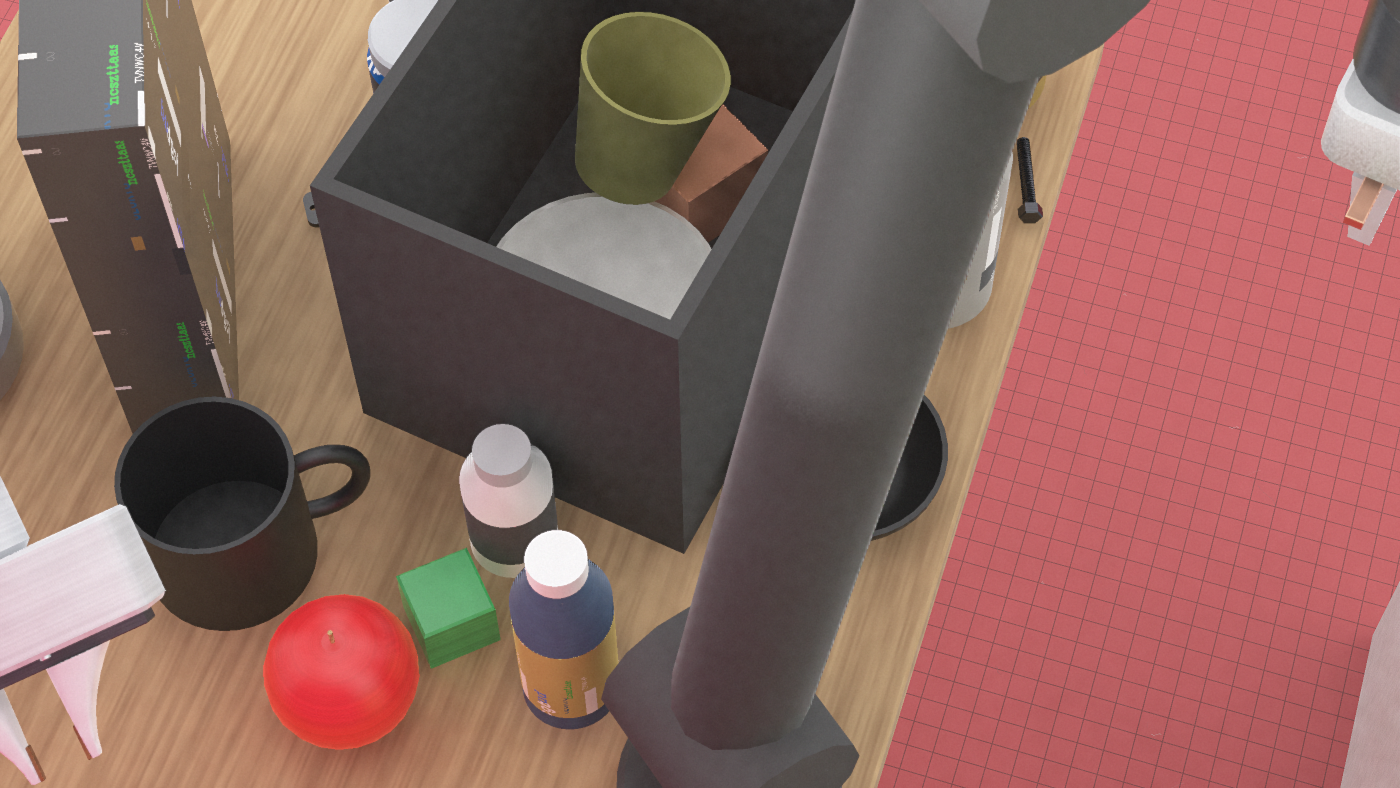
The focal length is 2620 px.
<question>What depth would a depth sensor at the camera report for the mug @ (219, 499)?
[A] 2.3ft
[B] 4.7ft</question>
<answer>B</answer>
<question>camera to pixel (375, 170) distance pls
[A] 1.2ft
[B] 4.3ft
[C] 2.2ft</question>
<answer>B</answer>
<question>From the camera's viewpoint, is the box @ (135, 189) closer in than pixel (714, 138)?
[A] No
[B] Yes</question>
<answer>B</answer>
